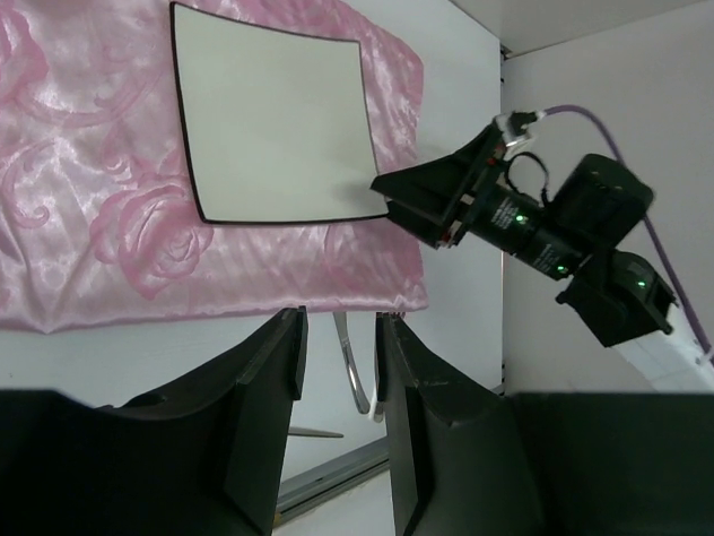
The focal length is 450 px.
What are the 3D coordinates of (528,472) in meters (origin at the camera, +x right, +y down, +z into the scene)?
(0.012, 0.015, 0.031)

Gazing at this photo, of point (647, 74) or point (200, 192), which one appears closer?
point (200, 192)

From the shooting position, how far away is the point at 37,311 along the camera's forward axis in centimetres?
32.9

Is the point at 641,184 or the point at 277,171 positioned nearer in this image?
the point at 641,184

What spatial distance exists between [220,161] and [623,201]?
36.4 centimetres

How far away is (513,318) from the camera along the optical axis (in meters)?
0.94

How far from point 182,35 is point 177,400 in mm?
430

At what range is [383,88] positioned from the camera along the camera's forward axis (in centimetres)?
60.9

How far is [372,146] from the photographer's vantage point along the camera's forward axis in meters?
0.60

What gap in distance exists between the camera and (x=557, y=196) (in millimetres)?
408

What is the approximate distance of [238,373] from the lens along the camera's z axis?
91mm

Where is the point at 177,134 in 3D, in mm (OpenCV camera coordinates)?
(-164, -123, 406)

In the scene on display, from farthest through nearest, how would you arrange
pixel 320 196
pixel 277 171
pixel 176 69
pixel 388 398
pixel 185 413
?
pixel 320 196 > pixel 277 171 > pixel 176 69 > pixel 388 398 > pixel 185 413

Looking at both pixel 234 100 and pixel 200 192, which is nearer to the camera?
pixel 200 192

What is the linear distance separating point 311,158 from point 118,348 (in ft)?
0.92

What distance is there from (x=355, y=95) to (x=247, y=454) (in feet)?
1.78

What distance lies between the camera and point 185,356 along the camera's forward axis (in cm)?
42.2

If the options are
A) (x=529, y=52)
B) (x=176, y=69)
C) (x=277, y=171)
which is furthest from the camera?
(x=529, y=52)

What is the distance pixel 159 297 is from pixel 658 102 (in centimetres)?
85.8

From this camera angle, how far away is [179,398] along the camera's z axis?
0.07 metres

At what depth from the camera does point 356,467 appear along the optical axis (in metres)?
0.59

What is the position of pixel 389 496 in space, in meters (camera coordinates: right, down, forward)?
(0.046, 0.328, 0.631)
